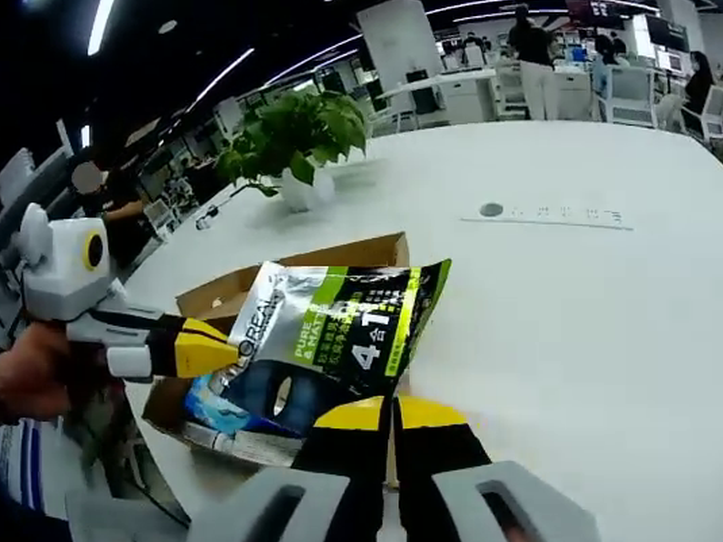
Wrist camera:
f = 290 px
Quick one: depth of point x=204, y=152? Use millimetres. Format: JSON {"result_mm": 5085}
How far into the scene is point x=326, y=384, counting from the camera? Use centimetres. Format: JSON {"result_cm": 15.2}
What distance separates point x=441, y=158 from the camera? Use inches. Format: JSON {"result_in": 25.9}
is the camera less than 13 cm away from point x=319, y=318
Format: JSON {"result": false}
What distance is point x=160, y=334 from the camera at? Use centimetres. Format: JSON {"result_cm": 15.1}
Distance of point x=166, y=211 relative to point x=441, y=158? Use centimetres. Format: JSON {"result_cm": 545.0}
